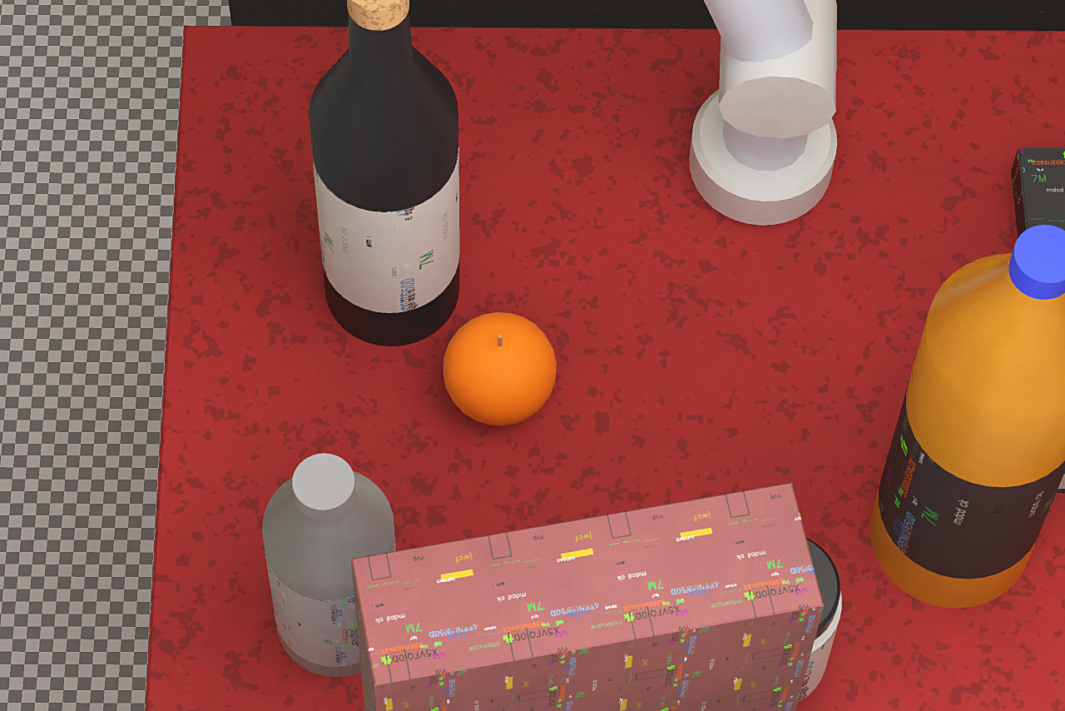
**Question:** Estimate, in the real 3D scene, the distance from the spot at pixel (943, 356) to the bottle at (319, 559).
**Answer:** 1.0 feet

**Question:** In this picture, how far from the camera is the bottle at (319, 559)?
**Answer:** 4.9 feet

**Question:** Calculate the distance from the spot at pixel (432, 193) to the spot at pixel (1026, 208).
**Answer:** 1.2 feet

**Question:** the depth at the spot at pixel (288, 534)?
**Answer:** 4.9 feet

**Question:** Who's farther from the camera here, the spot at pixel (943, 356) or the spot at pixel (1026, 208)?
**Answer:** the spot at pixel (1026, 208)

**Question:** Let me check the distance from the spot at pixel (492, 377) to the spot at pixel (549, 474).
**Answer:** 0.2 feet

